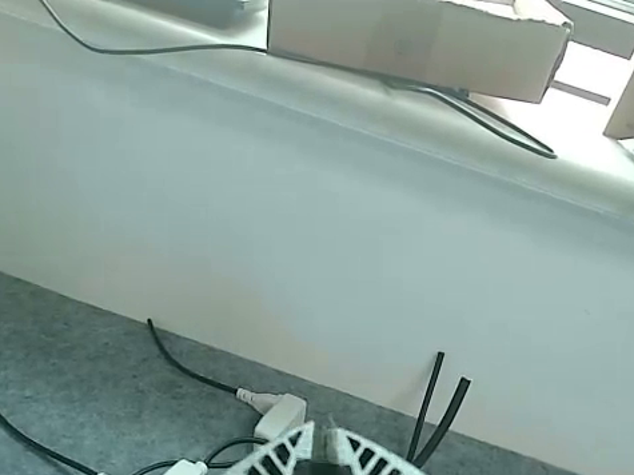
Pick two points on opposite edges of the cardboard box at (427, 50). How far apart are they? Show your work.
Actual size ≈ 17.9 cm
Endpoints: (278, 50), (563, 50)
Size in the image = 563 − 278 = 285 px
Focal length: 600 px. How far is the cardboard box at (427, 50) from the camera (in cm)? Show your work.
Depth = focal length × actual size / size in the image = 600 × 17.9 / 285 = 37.7 cm
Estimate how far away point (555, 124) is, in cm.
40.8
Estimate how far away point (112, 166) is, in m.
0.471
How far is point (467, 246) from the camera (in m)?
0.437
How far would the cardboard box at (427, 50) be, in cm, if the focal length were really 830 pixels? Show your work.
Depth = focal length × actual size / size in the image = 830 × 17.9 / 285 = 52.1 cm
